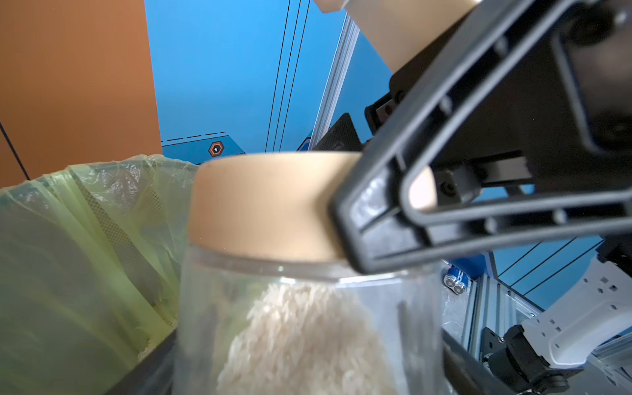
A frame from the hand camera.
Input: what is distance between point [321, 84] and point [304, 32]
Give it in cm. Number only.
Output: 20.1
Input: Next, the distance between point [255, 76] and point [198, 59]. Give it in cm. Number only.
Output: 15.2
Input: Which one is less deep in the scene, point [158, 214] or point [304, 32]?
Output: point [158, 214]
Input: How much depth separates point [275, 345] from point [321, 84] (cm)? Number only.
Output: 75.4
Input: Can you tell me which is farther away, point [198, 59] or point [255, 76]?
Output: point [255, 76]
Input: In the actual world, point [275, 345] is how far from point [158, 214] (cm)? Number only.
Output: 28.0
